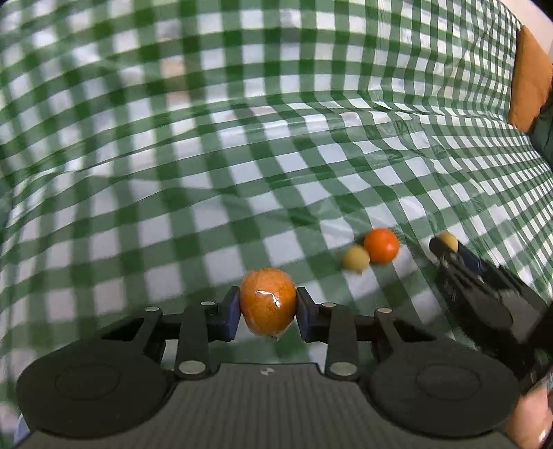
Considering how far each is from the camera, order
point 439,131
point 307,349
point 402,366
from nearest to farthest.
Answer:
point 402,366, point 307,349, point 439,131

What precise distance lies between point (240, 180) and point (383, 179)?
187 mm

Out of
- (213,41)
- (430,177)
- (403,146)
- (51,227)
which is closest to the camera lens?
(51,227)

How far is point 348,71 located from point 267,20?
178 mm

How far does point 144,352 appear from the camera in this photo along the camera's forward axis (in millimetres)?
63

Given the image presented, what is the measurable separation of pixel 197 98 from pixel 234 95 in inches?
2.31

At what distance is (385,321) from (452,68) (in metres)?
0.657

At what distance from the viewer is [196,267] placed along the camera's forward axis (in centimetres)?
23.6

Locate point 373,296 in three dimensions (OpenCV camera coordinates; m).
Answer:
(0.101, 0.065, 0.233)

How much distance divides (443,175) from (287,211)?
0.269m

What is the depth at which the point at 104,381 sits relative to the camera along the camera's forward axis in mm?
46

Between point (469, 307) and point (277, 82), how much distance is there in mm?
402

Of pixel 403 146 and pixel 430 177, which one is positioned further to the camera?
pixel 403 146

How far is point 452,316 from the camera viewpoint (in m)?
0.220

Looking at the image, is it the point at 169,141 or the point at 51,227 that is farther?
the point at 169,141

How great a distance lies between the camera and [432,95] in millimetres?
450

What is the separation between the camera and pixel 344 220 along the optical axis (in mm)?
274

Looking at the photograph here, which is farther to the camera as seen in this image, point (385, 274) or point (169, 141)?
point (169, 141)

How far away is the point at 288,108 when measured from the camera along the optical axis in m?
0.370

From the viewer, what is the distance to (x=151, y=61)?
0.911ft

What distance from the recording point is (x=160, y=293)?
0.718ft

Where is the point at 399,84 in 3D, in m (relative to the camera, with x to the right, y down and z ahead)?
(0.270, -0.305, 0.424)

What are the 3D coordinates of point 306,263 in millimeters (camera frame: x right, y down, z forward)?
(35, 32, 248)
